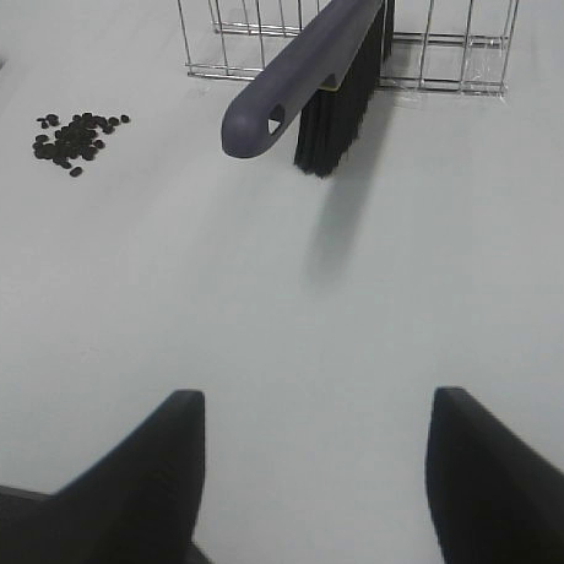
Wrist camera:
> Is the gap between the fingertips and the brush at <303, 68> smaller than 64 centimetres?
yes
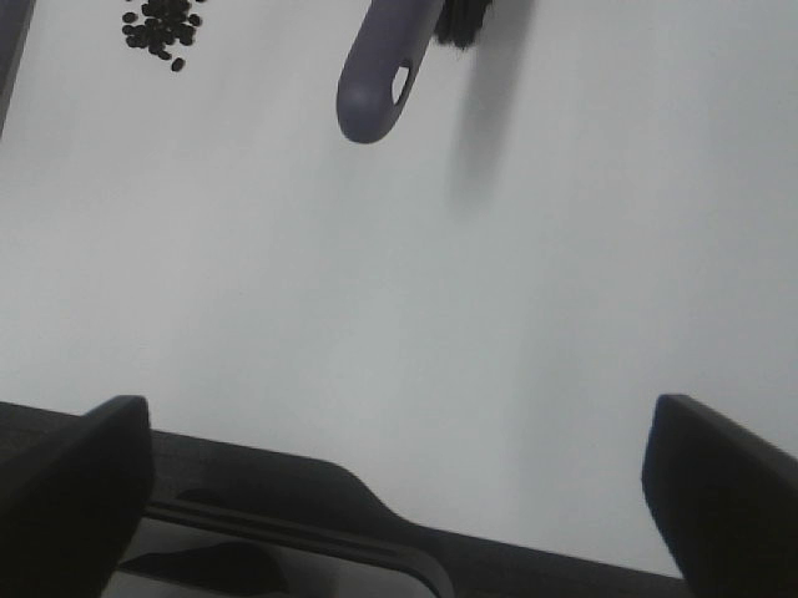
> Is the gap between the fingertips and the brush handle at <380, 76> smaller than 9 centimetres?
no
